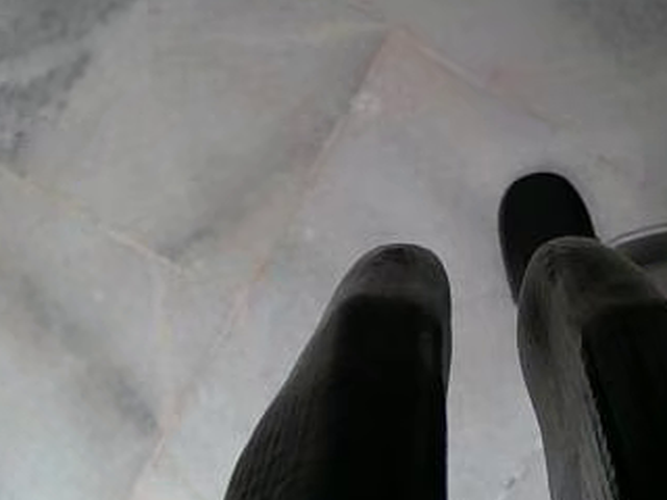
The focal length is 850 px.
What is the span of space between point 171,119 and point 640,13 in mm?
381

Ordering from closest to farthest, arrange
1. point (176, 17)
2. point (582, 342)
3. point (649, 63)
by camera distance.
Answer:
point (582, 342), point (649, 63), point (176, 17)

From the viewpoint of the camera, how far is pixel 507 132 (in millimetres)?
649

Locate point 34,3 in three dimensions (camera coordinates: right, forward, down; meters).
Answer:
(-0.245, 0.718, -0.204)

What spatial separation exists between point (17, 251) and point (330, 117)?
0.929 feet

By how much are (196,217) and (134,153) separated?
0.244 feet

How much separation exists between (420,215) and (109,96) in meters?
0.272

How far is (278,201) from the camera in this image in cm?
68.5

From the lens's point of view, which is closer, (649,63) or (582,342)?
(582,342)

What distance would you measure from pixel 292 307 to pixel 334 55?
8.01 inches

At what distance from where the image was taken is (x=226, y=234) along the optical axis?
2.279ft

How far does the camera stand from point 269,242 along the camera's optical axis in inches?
27.08

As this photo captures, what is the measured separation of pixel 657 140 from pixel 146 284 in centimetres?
42.3

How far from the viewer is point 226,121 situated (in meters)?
0.690

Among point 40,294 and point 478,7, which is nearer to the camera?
point 478,7

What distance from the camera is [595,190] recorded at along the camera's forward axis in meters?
0.640

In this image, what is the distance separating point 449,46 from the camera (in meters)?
0.654

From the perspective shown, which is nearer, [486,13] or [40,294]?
[486,13]

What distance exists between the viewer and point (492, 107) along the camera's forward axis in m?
0.650

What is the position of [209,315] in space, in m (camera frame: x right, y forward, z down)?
(-0.098, 0.701, 0.053)

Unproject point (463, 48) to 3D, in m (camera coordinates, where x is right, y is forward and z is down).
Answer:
(0.102, 0.652, -0.157)

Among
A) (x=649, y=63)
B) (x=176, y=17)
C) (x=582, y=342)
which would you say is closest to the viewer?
(x=582, y=342)

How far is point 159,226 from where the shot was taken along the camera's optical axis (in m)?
0.705
